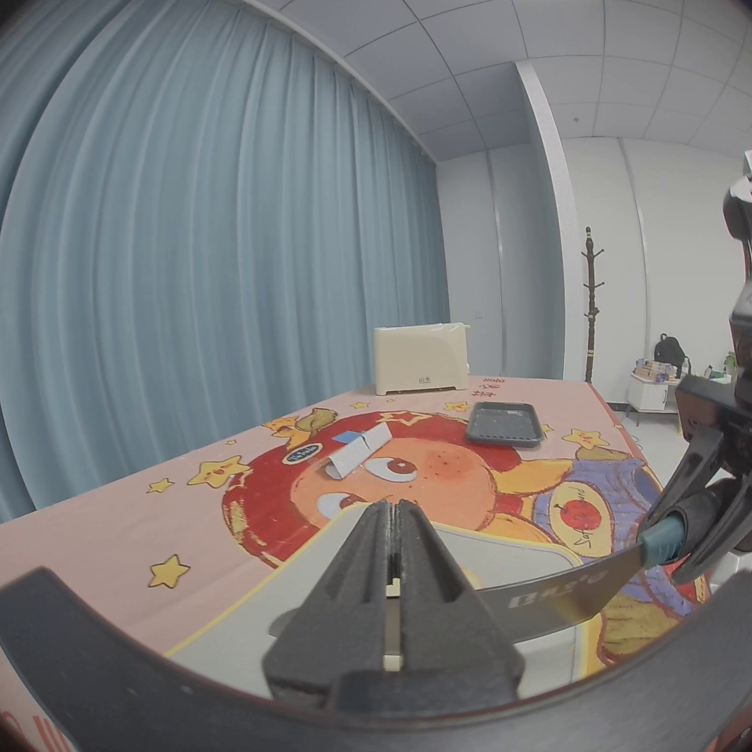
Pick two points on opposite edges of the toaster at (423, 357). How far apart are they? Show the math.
Real size ~ 21.4 cm
Opposite edges: (374, 361), (466, 355)
Apparent size = sqrt((466 - 374)**2 + (361 - 355)**2) = 92 px
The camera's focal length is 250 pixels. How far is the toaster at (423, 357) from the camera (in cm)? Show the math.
Distance = focal length * real size / apparent size = 250 * 21.4 / 92 = 58.2 cm
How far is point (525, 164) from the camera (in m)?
2.044
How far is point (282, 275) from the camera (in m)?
0.958
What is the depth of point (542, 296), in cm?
234.3
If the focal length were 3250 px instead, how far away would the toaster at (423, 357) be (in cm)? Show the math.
Distance = focal length * real size / apparent size = 3250 * 21.4 / 92 = 756.0 cm
